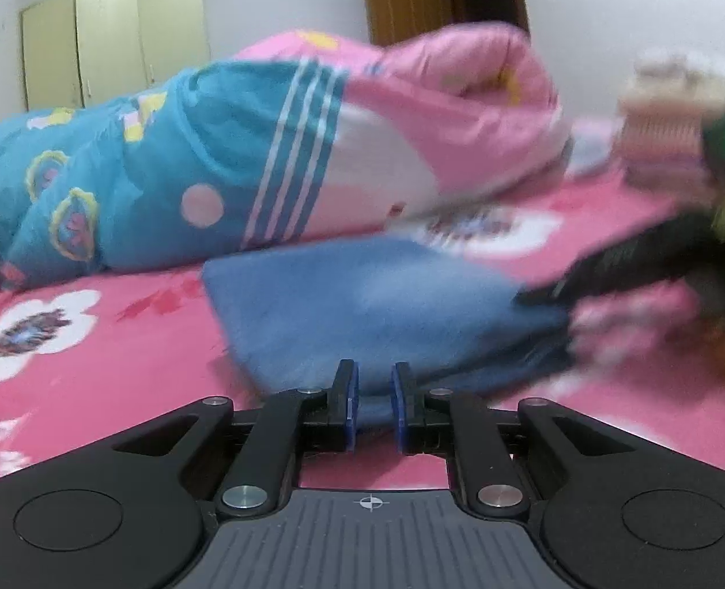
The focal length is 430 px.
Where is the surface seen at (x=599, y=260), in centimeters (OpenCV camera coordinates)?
(12.9, -1.8, 21.1)

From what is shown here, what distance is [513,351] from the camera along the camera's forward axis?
250 mm

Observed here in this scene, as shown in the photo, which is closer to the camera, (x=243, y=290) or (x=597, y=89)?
(x=243, y=290)

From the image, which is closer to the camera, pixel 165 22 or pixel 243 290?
pixel 243 290

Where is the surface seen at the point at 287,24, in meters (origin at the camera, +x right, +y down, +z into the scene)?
(-0.470, -1.628, 2.230)

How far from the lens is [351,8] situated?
2.29 meters

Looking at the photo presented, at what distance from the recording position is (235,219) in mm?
544

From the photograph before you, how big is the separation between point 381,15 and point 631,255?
256.1 cm

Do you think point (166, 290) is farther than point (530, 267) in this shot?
Yes

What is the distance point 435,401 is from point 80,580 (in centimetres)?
8.9

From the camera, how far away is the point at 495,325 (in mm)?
251

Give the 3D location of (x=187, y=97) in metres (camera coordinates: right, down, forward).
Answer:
(-0.249, -0.274, 0.529)

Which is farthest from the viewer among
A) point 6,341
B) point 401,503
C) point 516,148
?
point 516,148

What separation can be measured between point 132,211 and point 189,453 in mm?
568

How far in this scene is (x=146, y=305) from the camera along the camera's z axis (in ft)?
1.55

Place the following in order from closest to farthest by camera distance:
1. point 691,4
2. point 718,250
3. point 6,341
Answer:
point 718,250, point 6,341, point 691,4

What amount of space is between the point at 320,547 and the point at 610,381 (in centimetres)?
23.4

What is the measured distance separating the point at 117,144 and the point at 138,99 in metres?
0.10

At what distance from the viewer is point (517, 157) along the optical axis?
0.62m

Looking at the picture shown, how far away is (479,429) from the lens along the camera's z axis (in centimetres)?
8.6

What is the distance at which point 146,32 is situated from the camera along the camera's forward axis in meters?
1.69

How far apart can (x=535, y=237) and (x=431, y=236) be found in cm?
13.8

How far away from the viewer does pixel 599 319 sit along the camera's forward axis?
0.29 meters
